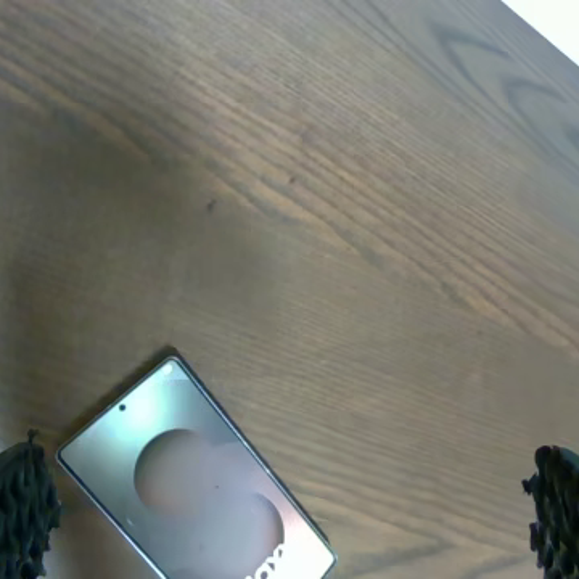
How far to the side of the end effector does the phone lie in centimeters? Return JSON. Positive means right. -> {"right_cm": -7.8}
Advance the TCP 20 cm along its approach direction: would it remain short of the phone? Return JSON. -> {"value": false}
